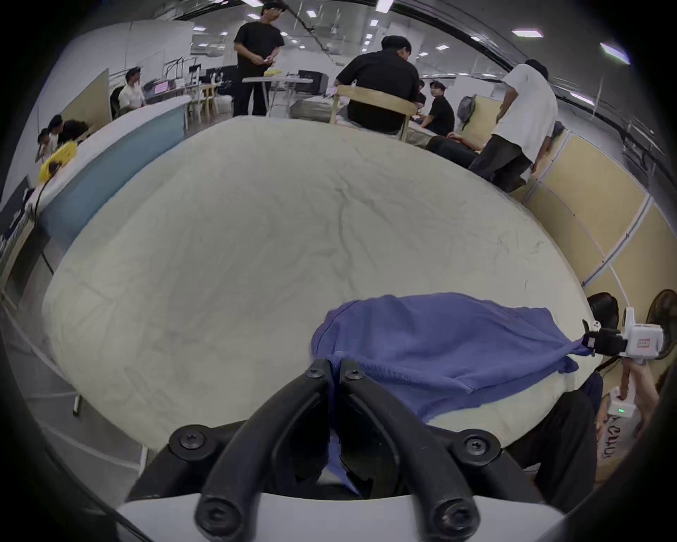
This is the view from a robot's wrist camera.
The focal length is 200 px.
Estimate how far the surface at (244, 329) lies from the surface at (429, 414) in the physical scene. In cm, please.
21.1cm
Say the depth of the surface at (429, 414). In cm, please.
15.4cm
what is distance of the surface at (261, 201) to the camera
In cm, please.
32.4cm
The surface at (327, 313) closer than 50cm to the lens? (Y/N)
Y
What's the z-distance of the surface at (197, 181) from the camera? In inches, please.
13.1in
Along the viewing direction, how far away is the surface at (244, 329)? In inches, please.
7.6in
